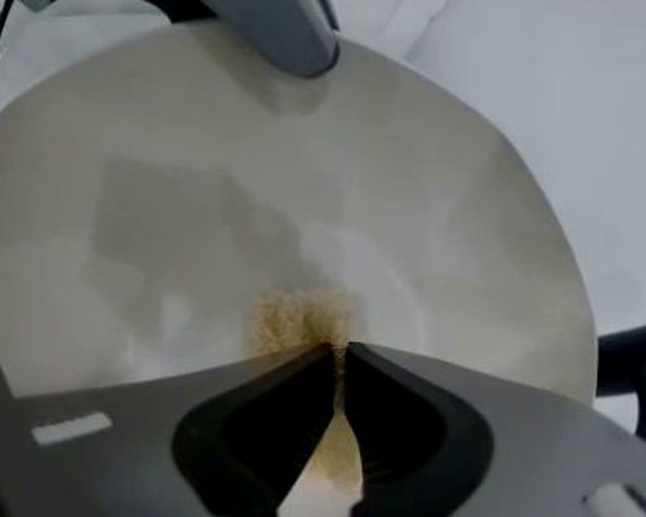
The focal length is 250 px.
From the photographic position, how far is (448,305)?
155 mm

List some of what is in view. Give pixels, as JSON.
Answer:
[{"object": "pan", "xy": [147, 218]}]

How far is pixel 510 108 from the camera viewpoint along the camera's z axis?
0.188 metres

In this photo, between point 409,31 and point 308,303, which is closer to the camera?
point 308,303

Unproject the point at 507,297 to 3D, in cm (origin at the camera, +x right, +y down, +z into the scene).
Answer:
(11.1, 2.7, 13.3)

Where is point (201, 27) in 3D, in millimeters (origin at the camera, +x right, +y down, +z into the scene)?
(-52, -90, 73)

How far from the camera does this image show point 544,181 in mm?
180

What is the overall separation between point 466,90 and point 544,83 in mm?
88

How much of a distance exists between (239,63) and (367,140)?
0.073 meters

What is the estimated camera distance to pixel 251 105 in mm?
109

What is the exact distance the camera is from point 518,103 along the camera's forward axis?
17.9cm

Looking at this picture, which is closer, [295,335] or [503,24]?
[295,335]

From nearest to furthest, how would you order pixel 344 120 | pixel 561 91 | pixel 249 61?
pixel 249 61, pixel 344 120, pixel 561 91

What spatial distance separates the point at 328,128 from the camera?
11.9cm

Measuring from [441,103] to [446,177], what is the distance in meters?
0.041

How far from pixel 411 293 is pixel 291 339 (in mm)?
82

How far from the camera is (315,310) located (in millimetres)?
123

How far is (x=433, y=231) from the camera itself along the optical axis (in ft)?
0.479
